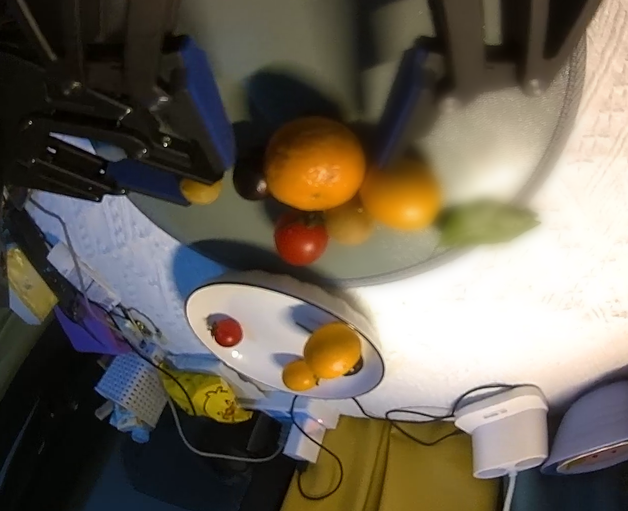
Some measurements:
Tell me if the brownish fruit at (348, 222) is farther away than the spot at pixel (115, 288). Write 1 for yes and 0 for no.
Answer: 0
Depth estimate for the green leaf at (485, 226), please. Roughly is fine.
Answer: approximately 144 millimetres
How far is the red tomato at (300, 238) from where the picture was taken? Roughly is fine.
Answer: approximately 158 millimetres
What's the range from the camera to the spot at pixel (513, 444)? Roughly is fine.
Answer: approximately 229 millimetres
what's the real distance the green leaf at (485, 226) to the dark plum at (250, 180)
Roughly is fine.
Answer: approximately 122 millimetres
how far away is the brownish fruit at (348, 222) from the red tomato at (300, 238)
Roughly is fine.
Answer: approximately 28 millimetres
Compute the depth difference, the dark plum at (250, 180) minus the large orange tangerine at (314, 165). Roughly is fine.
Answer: approximately 32 millimetres
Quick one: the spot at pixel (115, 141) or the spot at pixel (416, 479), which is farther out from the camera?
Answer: the spot at pixel (416, 479)
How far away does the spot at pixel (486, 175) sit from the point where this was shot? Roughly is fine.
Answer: approximately 128 millimetres
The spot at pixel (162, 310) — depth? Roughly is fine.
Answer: approximately 334 millimetres
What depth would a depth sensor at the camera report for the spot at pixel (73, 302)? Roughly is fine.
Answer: approximately 355 millimetres
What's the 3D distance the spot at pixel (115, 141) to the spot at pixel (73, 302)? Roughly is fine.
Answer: approximately 387 millimetres
